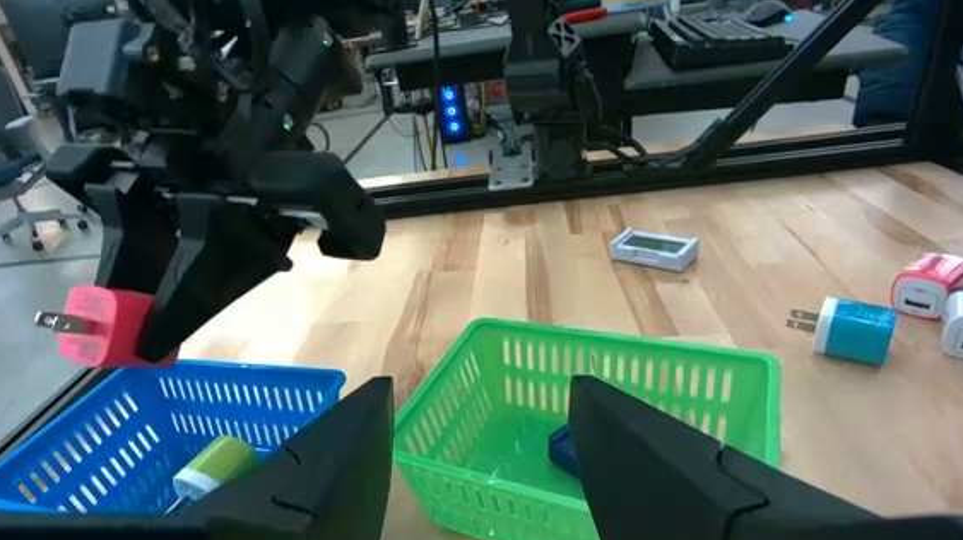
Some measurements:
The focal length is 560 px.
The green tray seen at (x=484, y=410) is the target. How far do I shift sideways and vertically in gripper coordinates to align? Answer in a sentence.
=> The in-plane displacement from the gripper axis to the green tray seen at (x=484, y=410) amounts to 1.8cm right and 11.0cm down.
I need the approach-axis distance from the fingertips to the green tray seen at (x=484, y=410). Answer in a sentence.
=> For the fingertips to be even with the green tray seen at (x=484, y=410), the arm must advance 17.5cm.
